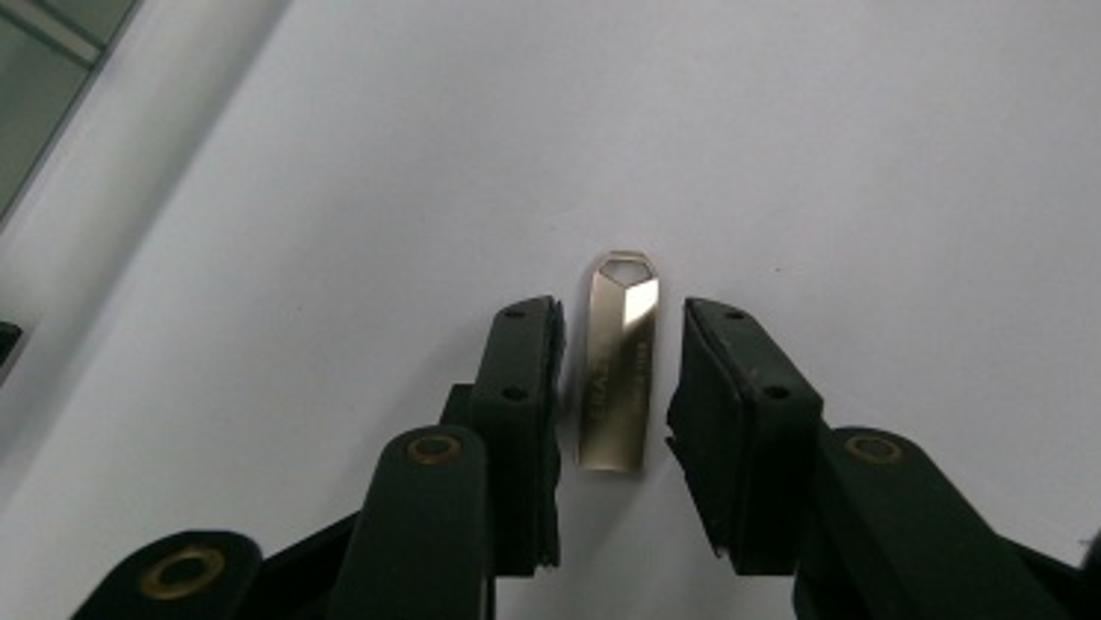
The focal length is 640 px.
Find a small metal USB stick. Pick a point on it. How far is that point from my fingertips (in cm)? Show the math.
Where the fingertips would meet: at (636, 391), depth ≈ 11.2 cm
Small metal USB stick: at (618, 364), depth ≈ 11.3 cm
Forward = object depth - fingertip depth = 11.3 - 11.2 = 0.1 cm
Right of the fingertips ≈ -0.3 cm
Down from the fingertips ≈ -0.5 cm
Distance = sqrt(forward^2 + right^2 + down^2) = sqrt(0.1^2 + (-0.3)^2 + (-0.5)^2) = 0.6 cm
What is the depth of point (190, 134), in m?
0.112
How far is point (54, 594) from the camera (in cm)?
11.0
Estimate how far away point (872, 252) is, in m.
0.120
